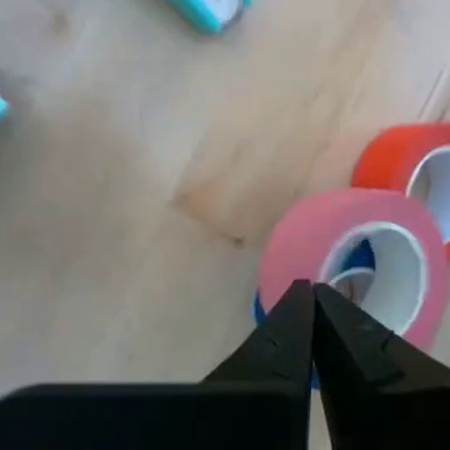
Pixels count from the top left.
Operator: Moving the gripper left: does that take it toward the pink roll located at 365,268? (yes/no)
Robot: No.
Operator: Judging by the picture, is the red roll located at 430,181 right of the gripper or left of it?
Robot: right
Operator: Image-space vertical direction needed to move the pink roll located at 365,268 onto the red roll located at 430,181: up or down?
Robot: up
